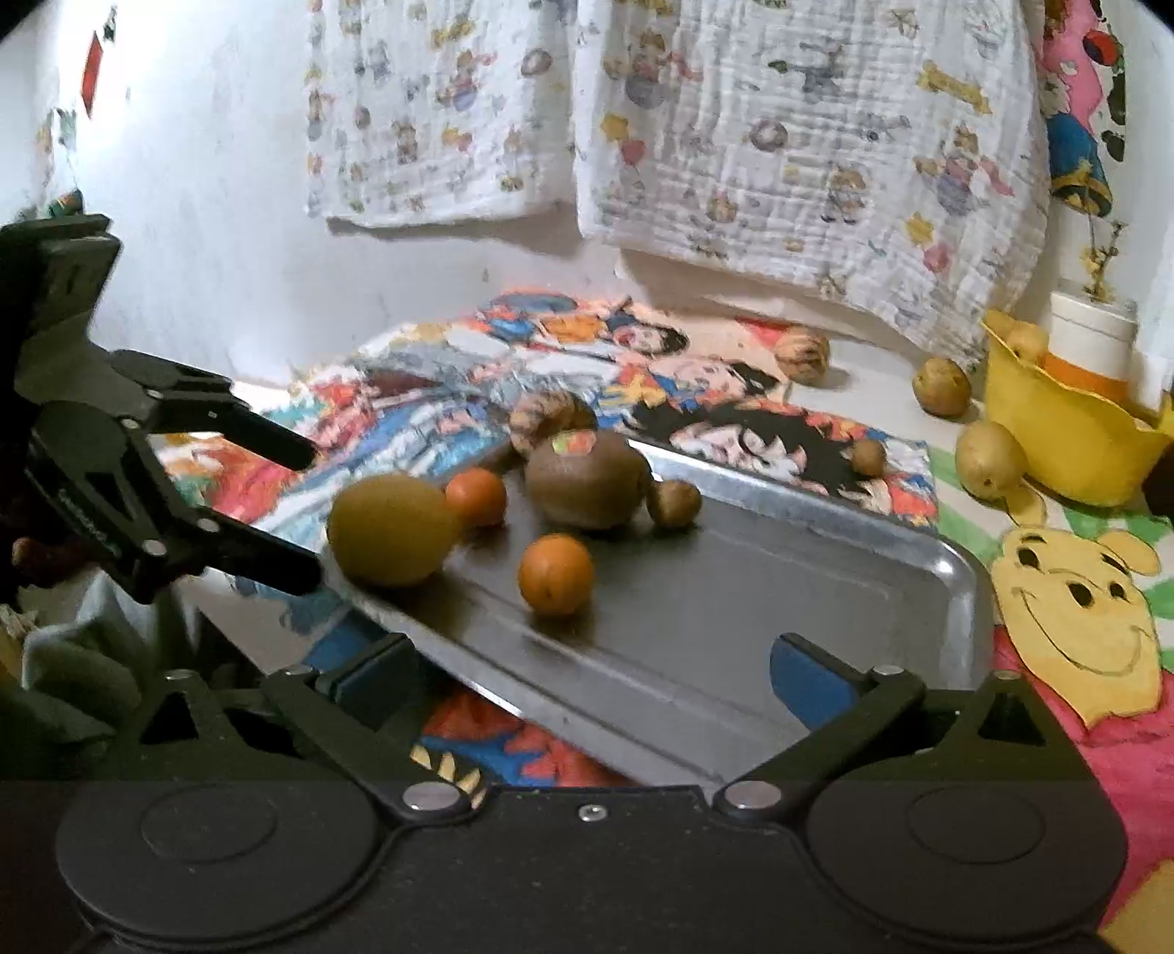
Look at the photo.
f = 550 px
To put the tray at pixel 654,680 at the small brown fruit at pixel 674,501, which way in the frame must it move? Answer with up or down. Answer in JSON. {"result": "up"}
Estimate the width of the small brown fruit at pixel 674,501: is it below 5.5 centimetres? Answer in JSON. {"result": true}
